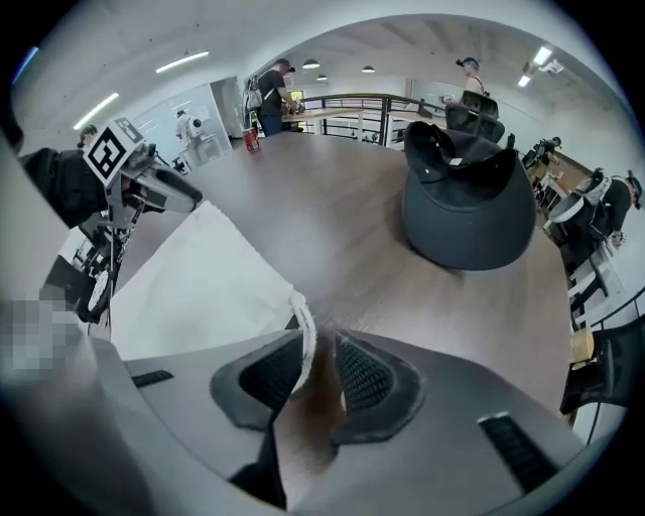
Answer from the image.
In this photo, of pixel (328, 195) and pixel (375, 246), the more distant one is pixel (328, 195).
Along the camera's viewing axis, pixel (341, 262) is 6.4 inches out.
Pixel (381, 169) is more remote from the camera than pixel (352, 324) by 6.5 inches.
Of pixel (283, 242) and pixel (373, 309), the lower depth value goes to pixel (373, 309).
